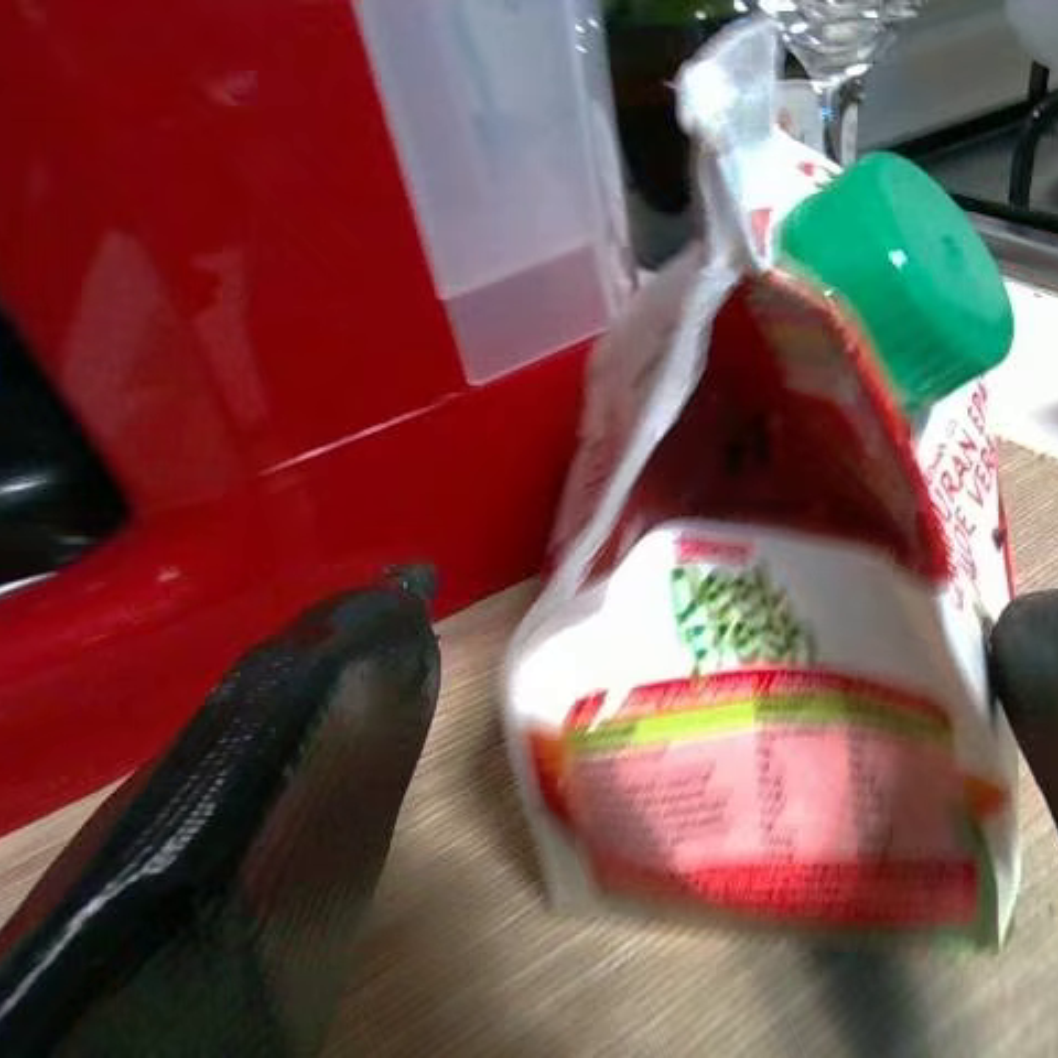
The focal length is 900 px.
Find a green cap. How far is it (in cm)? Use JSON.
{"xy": [878, 236], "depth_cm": 10.2}
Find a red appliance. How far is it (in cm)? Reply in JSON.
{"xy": [173, 188], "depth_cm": 11.6}
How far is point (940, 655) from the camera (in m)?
0.102
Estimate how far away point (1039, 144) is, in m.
0.387
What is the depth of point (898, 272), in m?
0.101
